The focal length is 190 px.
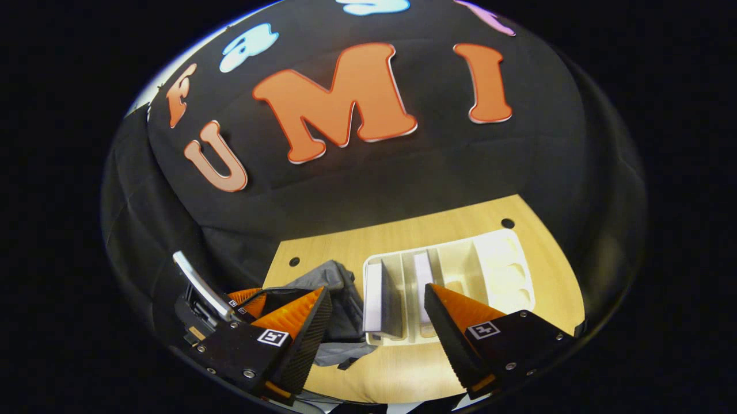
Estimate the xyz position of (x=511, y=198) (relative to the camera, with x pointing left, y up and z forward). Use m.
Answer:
(-0.617, 0.065, 0.630)

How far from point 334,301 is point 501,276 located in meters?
0.456

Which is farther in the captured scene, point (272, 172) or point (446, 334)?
point (272, 172)

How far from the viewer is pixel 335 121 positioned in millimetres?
409

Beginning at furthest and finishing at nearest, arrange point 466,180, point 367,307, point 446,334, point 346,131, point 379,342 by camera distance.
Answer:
point 466,180 > point 346,131 > point 379,342 > point 367,307 > point 446,334

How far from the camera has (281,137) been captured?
1.408 ft

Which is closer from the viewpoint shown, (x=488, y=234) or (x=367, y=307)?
(x=367, y=307)

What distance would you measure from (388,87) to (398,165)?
0.264m

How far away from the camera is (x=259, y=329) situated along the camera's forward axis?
0.208 feet

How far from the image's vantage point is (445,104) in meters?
0.374

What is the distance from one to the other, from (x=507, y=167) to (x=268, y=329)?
2.532 ft

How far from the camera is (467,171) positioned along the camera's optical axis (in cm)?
54.9

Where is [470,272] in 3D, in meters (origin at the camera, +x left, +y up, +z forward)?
(-0.258, -0.177, 0.400)

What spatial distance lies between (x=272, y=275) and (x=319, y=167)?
21.19 inches

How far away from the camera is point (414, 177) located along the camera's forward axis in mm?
573

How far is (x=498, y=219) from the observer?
578 mm

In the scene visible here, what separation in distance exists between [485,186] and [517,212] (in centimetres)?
19.0

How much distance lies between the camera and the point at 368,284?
30.4cm

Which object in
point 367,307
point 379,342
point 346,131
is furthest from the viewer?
point 346,131

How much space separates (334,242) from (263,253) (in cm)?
42.9

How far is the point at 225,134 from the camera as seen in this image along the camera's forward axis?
1.218 ft

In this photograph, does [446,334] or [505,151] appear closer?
[446,334]

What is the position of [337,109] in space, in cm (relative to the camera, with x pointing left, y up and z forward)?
(8.2, 28.6, 38.2)
